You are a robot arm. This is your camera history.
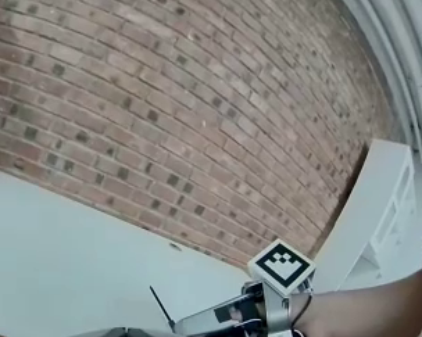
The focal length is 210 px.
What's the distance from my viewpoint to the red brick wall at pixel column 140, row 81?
73 centimetres.
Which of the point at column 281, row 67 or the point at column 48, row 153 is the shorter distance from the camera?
The point at column 48, row 153.
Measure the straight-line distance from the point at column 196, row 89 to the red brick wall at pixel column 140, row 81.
21 centimetres.
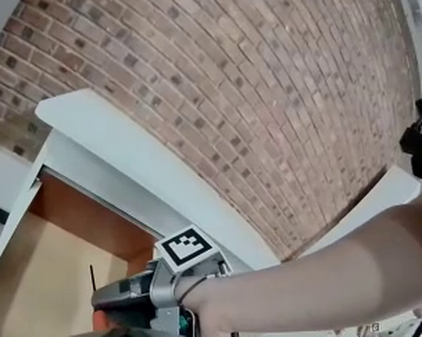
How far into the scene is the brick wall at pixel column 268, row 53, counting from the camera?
94 centimetres.
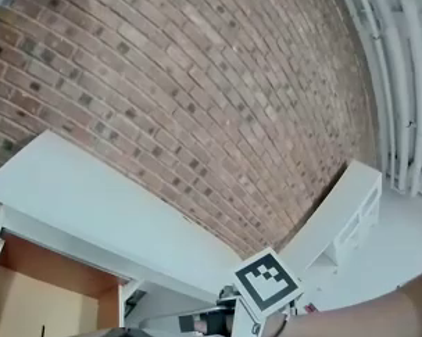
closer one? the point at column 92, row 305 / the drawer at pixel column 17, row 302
The drawer at pixel column 17, row 302.
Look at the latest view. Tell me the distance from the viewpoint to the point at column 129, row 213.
47 centimetres.
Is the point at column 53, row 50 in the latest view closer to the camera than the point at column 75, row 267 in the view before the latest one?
No.
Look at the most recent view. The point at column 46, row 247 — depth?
28 centimetres.
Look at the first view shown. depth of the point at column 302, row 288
26 centimetres.
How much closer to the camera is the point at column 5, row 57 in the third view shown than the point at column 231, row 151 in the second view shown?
57 centimetres.
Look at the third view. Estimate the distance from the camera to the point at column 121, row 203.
50 centimetres.
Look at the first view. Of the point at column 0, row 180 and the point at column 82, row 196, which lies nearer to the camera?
The point at column 0, row 180.
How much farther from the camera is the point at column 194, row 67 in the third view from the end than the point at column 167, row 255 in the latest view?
42 centimetres.
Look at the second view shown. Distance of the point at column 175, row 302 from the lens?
21 centimetres.
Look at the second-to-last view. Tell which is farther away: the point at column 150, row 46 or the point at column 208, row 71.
The point at column 208, row 71.
